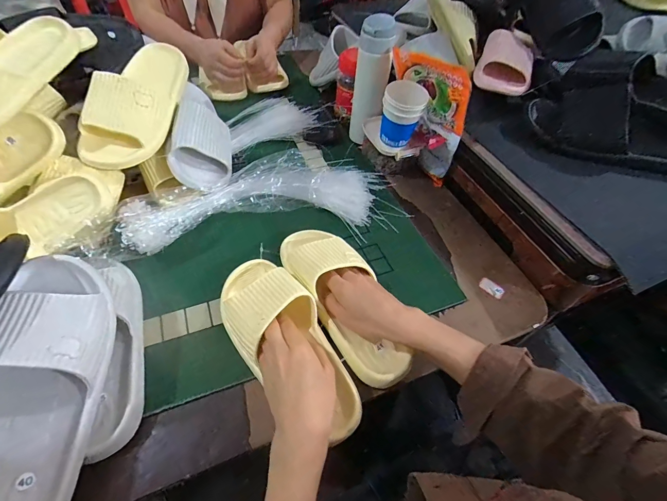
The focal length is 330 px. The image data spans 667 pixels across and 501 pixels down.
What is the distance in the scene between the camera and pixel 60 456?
1.017ft

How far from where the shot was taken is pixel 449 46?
0.66 meters

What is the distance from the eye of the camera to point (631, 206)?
68.5 cm

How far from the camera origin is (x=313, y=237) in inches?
20.26

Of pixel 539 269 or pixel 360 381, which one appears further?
pixel 539 269

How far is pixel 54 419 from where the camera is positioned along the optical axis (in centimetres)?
31.7

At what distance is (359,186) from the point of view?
1.935 ft

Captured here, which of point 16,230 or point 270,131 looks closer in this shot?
point 16,230

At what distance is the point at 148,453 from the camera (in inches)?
13.79

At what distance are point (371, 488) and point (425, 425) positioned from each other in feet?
0.38

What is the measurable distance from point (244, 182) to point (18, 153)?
30.8cm

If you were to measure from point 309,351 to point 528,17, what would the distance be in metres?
0.74

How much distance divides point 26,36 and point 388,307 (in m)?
0.61

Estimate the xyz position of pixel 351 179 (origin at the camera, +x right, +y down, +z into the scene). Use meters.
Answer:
(0.032, -0.128, 0.594)

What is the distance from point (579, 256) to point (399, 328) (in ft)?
0.95

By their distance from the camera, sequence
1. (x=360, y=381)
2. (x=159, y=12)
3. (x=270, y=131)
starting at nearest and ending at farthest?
(x=360, y=381)
(x=270, y=131)
(x=159, y=12)

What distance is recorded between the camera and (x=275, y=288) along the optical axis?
1.377ft

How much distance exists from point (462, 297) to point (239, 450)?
1.167 ft

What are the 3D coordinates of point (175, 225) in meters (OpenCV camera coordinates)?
(-0.232, -0.037, 0.484)

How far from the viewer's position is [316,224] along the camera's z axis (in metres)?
0.57

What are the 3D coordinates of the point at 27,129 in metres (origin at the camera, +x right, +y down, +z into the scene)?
(-0.428, -0.169, 0.462)

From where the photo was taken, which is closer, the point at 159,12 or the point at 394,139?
the point at 394,139

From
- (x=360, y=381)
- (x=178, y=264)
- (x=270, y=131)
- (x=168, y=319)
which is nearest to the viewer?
(x=360, y=381)
